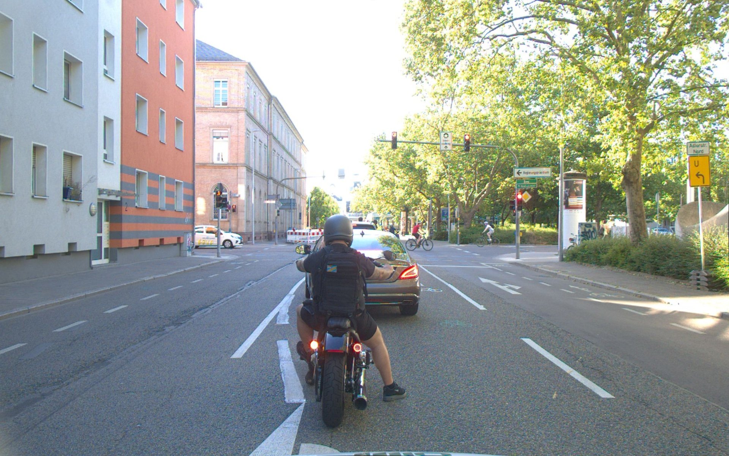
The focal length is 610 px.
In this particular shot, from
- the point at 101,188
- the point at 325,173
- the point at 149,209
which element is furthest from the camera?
the point at 325,173

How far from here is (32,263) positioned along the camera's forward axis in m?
16.1

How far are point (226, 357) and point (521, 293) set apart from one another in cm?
903

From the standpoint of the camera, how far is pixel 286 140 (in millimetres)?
72973

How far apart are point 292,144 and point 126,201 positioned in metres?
58.4

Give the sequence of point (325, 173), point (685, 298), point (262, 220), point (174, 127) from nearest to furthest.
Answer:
point (685, 298)
point (174, 127)
point (325, 173)
point (262, 220)

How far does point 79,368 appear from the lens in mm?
6877

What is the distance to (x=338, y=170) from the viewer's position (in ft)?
170

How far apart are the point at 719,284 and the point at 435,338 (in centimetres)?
979

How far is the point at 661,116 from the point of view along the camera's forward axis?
2148cm

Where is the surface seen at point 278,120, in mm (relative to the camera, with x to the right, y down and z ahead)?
(-9922, -10673, 65934)

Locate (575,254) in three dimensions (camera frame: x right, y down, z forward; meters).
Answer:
(8.60, 1.22, 25.69)

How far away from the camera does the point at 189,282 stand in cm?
1723

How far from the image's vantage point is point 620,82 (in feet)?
55.2

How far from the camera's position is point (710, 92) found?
21.2 meters

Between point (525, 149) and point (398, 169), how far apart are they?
2911 centimetres

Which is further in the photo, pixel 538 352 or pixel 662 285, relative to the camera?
pixel 662 285

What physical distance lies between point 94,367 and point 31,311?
218 inches

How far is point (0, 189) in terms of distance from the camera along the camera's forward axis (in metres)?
14.9

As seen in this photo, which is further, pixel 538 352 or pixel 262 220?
pixel 262 220

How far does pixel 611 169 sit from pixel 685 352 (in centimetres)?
1481

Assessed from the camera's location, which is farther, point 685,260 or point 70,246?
point 70,246

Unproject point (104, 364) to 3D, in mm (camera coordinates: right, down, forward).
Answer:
(-3055, 1539, 7053)
